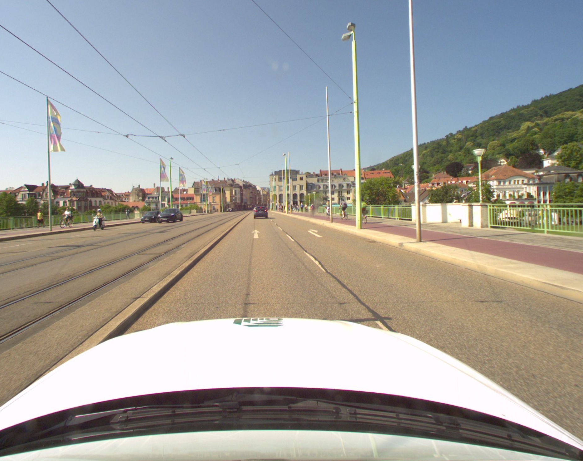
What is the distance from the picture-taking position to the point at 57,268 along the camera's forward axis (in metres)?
6.99

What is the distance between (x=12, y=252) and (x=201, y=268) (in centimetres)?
933

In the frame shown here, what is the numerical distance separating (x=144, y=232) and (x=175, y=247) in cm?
805

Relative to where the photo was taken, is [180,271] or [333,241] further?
[333,241]

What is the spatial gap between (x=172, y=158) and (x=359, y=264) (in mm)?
51758

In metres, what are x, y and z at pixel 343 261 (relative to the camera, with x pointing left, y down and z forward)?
(-1.33, 0.79, 8.41)

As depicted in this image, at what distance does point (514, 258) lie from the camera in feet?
24.9

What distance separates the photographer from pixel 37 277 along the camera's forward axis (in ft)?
19.4

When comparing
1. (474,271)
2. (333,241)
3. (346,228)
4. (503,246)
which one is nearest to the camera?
(474,271)

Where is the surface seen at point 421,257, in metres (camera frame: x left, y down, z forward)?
(-3.52, 0.70, 9.00)

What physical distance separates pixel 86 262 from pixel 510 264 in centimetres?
1013

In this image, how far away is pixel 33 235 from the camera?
59.3 feet

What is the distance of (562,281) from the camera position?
5678mm

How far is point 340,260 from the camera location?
863 cm

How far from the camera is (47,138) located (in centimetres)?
1987

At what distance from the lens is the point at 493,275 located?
682 centimetres

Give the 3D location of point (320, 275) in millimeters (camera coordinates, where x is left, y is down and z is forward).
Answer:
(-564, 939, 6742)

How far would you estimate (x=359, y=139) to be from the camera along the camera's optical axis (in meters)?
16.4

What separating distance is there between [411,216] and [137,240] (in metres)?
16.8

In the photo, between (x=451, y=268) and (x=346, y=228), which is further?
(x=346, y=228)

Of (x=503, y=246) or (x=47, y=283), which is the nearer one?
(x=47, y=283)

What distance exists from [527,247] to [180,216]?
31.6 metres

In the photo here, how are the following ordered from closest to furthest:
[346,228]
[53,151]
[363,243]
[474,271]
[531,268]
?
[531,268]
[474,271]
[363,243]
[346,228]
[53,151]
